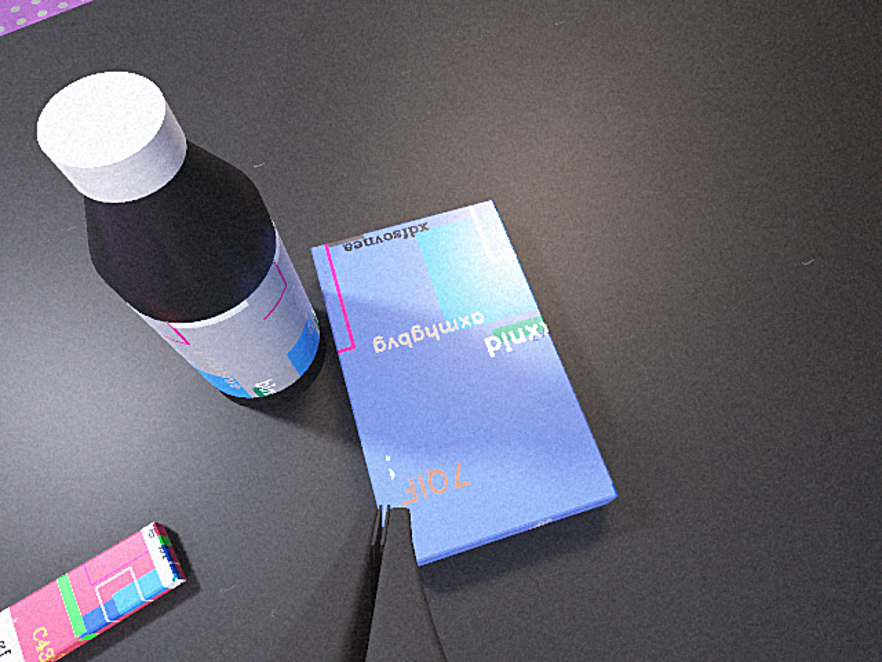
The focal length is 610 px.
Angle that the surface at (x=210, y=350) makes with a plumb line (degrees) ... 0
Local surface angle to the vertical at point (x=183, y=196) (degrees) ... 25
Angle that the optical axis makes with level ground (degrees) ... 65
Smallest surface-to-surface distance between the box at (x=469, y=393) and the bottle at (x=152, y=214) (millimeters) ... 5
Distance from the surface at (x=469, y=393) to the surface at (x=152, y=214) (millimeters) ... 135
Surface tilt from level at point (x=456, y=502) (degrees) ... 0
